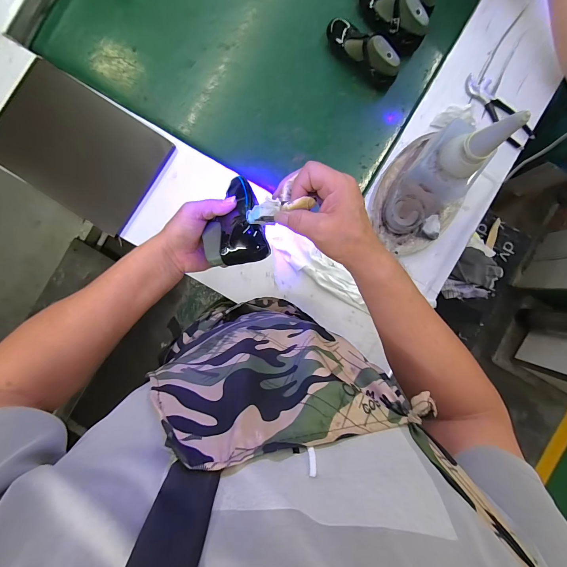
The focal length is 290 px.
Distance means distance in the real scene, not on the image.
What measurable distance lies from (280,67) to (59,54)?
54.0 centimetres

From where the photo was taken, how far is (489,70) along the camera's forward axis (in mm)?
657

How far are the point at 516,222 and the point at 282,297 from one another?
4.544ft

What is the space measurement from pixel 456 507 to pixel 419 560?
51 millimetres

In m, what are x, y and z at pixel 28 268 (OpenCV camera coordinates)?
(-1.296, -0.078, 1.483)

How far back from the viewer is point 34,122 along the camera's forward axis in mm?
627

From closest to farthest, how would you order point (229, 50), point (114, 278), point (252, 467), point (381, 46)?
1. point (252, 467)
2. point (114, 278)
3. point (381, 46)
4. point (229, 50)

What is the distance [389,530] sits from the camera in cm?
15.2

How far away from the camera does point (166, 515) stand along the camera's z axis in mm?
140

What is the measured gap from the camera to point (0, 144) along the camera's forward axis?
0.623m

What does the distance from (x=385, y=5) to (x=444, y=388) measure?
797 mm

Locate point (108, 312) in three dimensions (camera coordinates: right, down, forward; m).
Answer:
(-0.206, 0.034, 0.344)

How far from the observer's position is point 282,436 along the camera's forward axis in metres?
0.193

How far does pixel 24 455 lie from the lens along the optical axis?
19.7 centimetres

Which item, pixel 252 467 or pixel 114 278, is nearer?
pixel 252 467

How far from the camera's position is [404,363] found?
35.4 cm

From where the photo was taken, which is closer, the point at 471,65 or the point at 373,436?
the point at 373,436

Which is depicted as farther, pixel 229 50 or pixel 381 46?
pixel 229 50

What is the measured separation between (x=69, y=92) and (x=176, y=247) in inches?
21.11

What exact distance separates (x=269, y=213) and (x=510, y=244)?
2.501 feet

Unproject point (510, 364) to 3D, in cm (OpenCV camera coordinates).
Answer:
(107.2, 38.4, 137.7)

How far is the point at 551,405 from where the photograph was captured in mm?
1356

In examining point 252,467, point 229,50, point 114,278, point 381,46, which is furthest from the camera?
point 229,50
